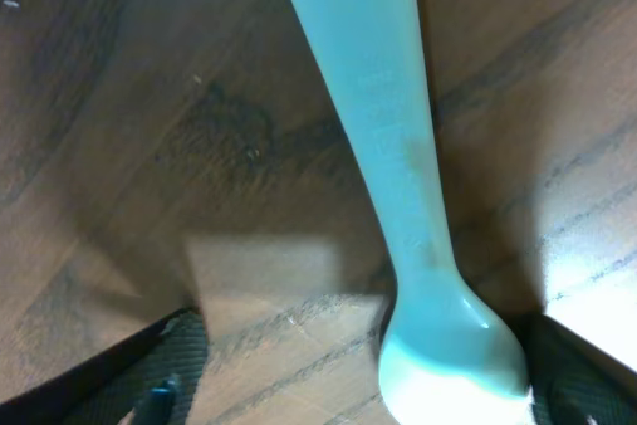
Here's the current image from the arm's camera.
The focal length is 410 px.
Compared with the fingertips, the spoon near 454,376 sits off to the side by 0.020 m to the right.
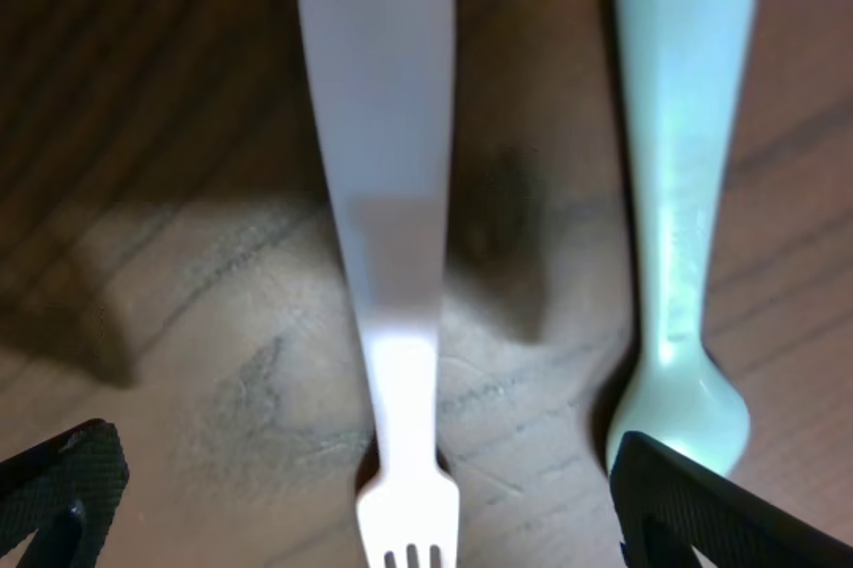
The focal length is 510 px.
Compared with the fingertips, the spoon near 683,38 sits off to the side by 0.049 m to the right.
